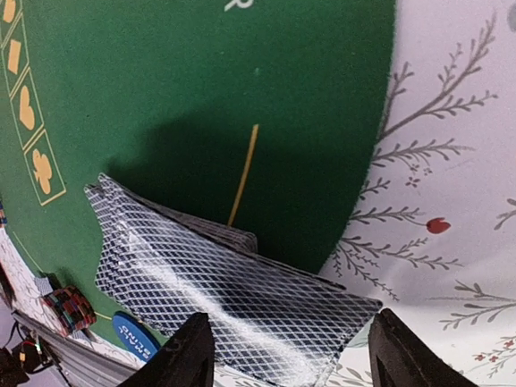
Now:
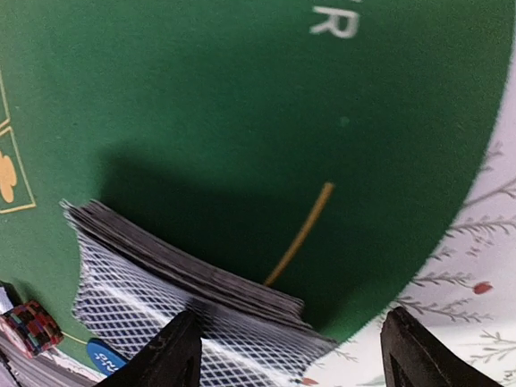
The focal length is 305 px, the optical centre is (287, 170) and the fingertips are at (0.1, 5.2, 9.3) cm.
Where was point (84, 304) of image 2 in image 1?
[105, 270]
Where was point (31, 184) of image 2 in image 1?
[62, 173]
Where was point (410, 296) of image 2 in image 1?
[359, 235]
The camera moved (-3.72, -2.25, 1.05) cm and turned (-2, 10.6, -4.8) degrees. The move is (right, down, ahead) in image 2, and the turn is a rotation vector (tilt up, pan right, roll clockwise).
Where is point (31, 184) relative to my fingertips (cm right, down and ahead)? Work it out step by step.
Same point in image 1: (62, 173)
Lens distortion: large, but it has little effect on this depth
Without the rotation = (62, 173) rotated by (2, -10.6, 4.8) degrees = (-39, 137)
Disparity in x = -39 - 31 = -70 px
Pixels from centre = -39 - 287 = -326 px
Depth = (focal length × move right - pixels from centre × move ahead) / disparity = (305 × (-3.72) - (-326) × 1.05) / (-70) = (-1134.6 - (-342.3)) / (-70) = -792.3 / (-70) = 11.3 cm
Right of the camera ≈ -12.6 cm
Down from the camera ≈ 0.7 cm
From the fingertips = (right, down, depth) - fingertips = (-12.6, 0.7, 11.3) - (0.1, 5.2, 9.3) = (-12.7, -4.5, 2.0) cm
Would closing now pinch that exact spot? no
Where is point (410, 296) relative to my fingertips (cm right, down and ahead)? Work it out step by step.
Same point in image 1: (359, 235)
Lens distortion: too large to triangulate
Depth ≈ 8.9 cm
Right of the camera ≈ 4.1 cm
Down from the camera ≈ 4.1 cm
From the fingertips = (right, down, depth) - fingertips = (4.1, 4.1, 8.9) - (0.1, 5.2, 9.3) = (4.0, -1.1, -0.4) cm
Would closing now pinch that exact spot? maybe
